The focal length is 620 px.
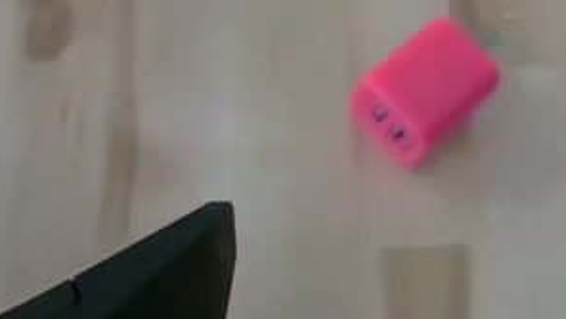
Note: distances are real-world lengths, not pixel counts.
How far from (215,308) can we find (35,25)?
0.178 metres

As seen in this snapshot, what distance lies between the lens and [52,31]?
23.9 cm

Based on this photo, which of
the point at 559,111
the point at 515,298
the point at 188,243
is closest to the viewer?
the point at 188,243

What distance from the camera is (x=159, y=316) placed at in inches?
3.13

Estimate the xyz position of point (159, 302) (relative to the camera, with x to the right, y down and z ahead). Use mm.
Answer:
(-15, 18, 79)

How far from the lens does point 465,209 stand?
218mm

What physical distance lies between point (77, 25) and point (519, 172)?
17.4 cm

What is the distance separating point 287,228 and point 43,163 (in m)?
0.086

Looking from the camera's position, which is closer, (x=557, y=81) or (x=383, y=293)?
(x=383, y=293)

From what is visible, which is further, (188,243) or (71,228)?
(71,228)

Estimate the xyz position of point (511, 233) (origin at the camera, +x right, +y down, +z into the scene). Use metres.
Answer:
(0.082, 0.027, 0.215)

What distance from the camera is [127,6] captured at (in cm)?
24.3

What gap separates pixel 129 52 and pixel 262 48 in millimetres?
49

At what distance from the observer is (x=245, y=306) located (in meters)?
0.206

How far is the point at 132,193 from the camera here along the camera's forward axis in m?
0.219

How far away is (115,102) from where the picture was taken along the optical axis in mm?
230

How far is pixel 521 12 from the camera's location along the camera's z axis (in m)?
0.247
